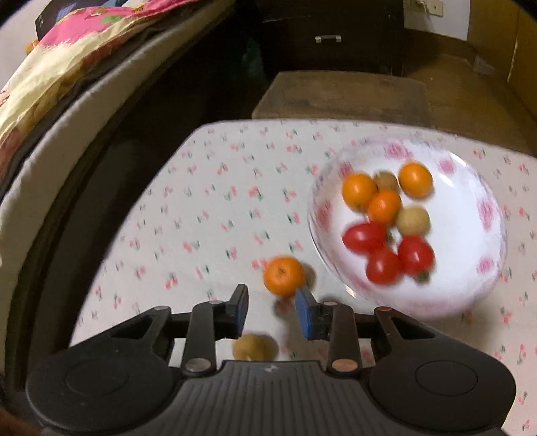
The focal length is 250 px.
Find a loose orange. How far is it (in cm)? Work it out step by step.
Pixel: (284, 276)
Edges: (272, 294), (297, 259)
Size in the image = √((297 − 272)² + (294 − 259)²) = 43 px
Actual size ≈ 3.3 cm
Distance = focal length × actual size / size in the image = 250 × 3.3 / 43 = 19.2 cm
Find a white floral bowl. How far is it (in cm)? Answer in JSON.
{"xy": [470, 188], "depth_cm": 18.7}
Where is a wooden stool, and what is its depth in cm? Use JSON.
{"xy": [342, 97], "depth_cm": 33.4}
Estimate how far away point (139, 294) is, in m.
0.235
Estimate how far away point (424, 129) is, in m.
0.256
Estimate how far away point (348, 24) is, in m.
0.601
